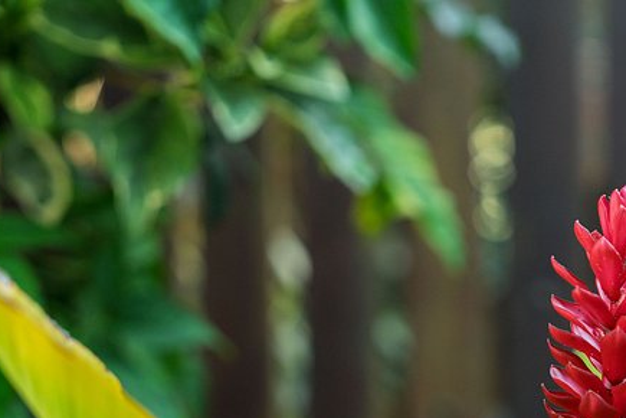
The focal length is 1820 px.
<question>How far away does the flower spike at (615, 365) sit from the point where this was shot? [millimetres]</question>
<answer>It's about 814mm away.</answer>
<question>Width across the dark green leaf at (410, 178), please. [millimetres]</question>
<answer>That'd be about 41mm.</answer>
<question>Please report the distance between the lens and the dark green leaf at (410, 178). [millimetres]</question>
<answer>About 1294mm.</answer>
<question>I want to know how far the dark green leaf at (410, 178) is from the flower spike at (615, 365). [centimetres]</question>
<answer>About 51.0cm, straight-line.</answer>
